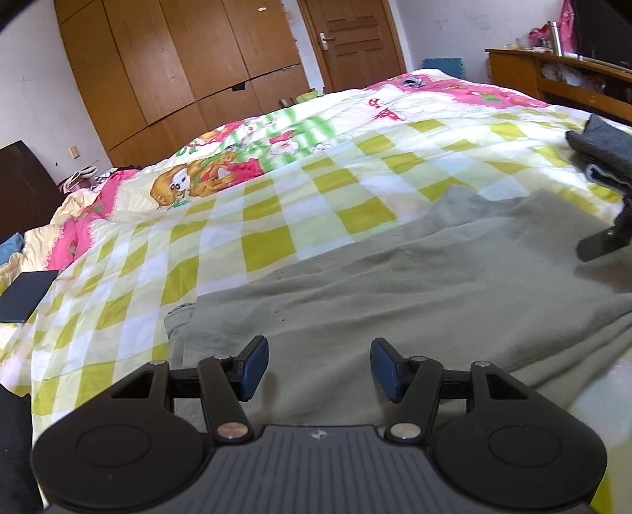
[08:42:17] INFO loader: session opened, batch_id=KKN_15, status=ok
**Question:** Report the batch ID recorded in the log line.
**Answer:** The batch ID is KKN_15.

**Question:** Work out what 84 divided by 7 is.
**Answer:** 84 divided by 7 is 12.

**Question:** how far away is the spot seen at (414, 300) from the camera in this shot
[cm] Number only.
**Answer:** 19.1

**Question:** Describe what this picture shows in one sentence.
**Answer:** A black gripper is held over a grey cloth lying on a bed with a yellow-and-white checked cover, with wooden cupboards and a door in the background.

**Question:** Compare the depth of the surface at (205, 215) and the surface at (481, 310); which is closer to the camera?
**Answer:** surface at (481, 310)

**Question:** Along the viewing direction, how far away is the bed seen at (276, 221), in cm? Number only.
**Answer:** 35.1

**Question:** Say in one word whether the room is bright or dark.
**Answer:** Bright

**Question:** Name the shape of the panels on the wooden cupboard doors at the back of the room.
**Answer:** Tall rectangles

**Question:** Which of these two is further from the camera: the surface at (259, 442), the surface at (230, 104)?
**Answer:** surface at (230, 104)

